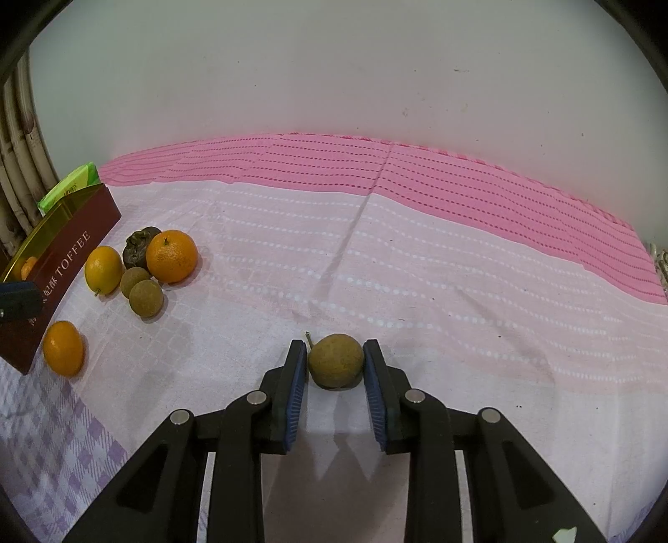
**Does the point at (194, 404) lie farther from the camera than the point at (383, 244)?**
No.

**Which is nearest the camera out of the point at (380, 461) and the point at (524, 325)? Reply in plain English.**
The point at (380, 461) is nearer.

**Which is closer to the camera if you compare the point at (207, 273) and the point at (457, 172)? Reply in plain English.**
Pretty sure it's the point at (207, 273).

**camera to the point at (139, 203) distance pls
Reply in plain English.**
The depth is 246 mm.

